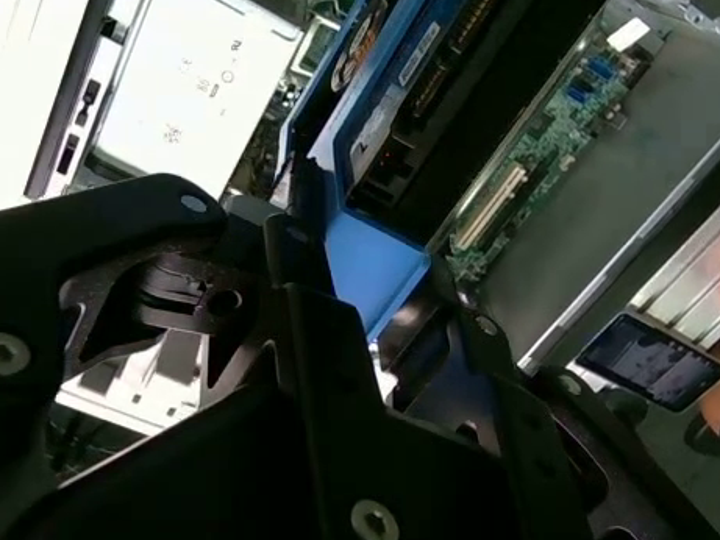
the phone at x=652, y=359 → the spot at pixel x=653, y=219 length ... 321 mm
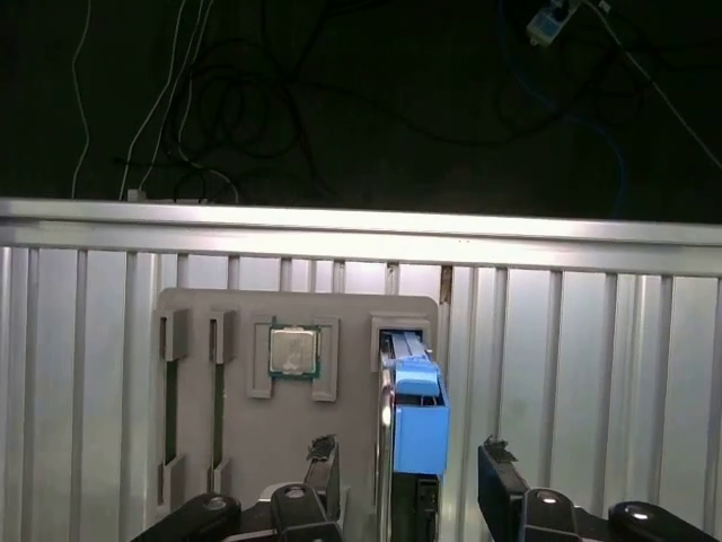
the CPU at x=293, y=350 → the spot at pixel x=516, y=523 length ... 225 mm
